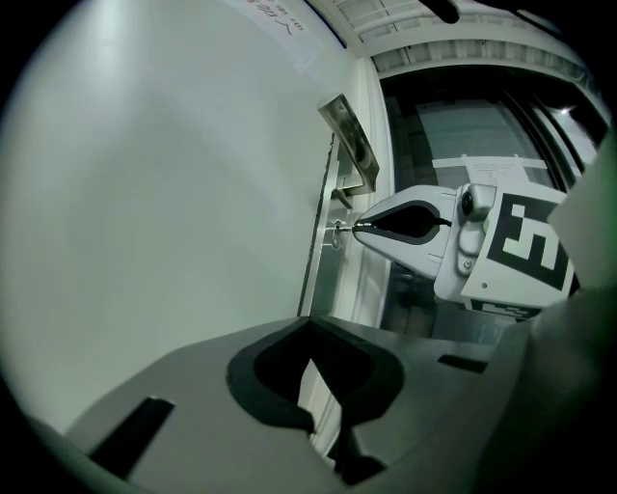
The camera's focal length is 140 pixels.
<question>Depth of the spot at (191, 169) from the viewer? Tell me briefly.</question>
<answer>The spot at (191, 169) is at a depth of 75mm.</answer>
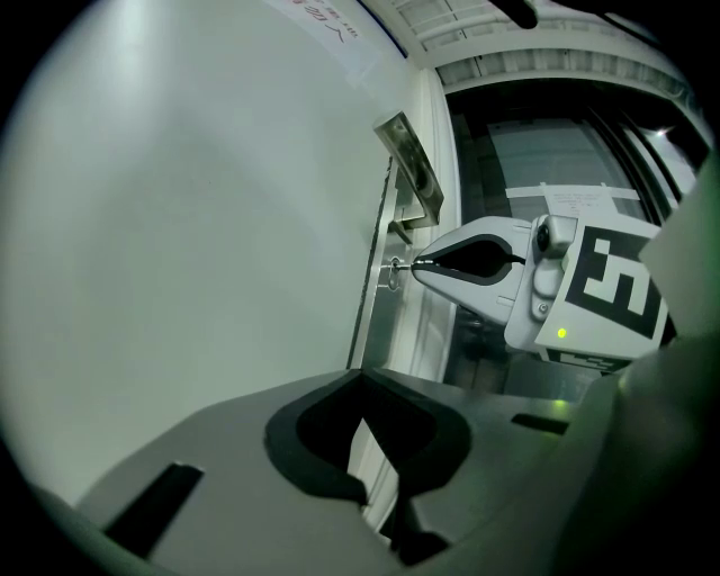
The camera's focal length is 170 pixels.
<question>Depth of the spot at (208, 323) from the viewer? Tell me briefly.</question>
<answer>The spot at (208, 323) is at a depth of 75mm.</answer>
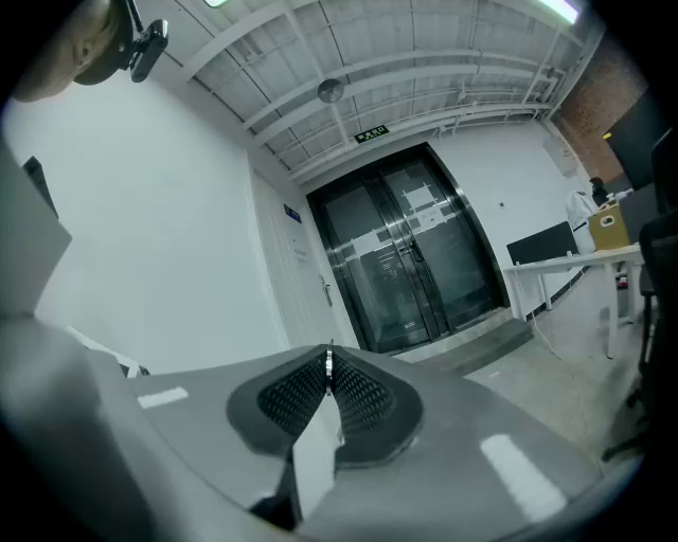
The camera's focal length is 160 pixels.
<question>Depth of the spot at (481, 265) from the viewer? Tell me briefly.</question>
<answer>The spot at (481, 265) is at a depth of 1537mm.</answer>
